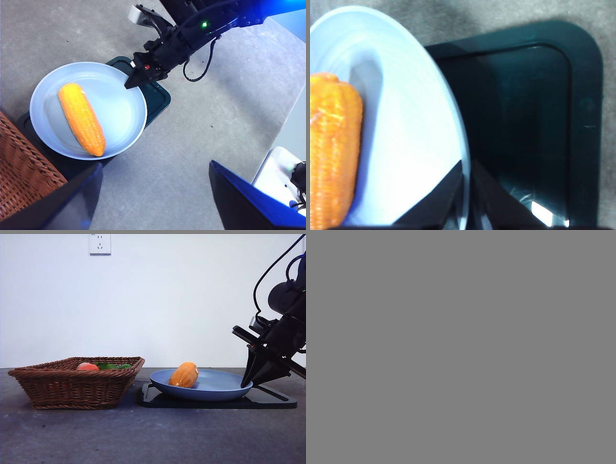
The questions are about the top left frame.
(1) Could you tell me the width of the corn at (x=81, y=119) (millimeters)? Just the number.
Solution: 48
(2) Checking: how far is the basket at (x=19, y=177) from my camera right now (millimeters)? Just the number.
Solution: 336
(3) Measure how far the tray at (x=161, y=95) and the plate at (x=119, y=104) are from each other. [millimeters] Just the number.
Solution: 97
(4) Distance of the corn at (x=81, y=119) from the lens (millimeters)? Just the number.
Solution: 376
